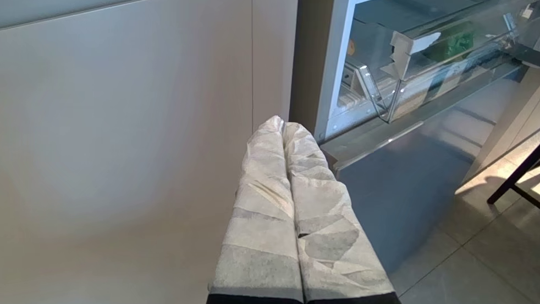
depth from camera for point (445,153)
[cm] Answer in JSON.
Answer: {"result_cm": 86.1}
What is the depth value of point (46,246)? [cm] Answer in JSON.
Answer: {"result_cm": 43.8}
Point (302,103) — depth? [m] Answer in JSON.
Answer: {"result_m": 0.593}
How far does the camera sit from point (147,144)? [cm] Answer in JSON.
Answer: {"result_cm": 43.8}
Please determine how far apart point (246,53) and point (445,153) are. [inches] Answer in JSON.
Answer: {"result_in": 24.2}
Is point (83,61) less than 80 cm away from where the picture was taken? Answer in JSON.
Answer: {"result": true}
